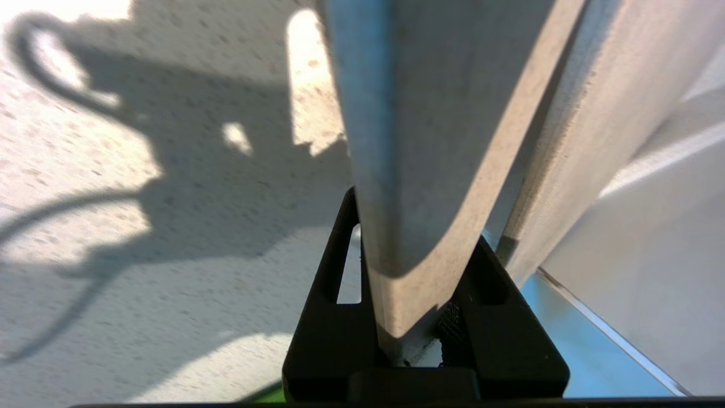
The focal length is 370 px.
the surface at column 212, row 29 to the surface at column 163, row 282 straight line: 12 centimeters.
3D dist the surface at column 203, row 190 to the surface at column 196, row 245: 3 centimeters.
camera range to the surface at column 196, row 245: 18 centimeters.
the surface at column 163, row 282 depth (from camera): 18 centimeters.
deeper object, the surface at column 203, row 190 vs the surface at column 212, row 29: The surface at column 203, row 190.
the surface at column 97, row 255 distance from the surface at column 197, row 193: 5 centimeters.
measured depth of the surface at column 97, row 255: 16 centimeters.
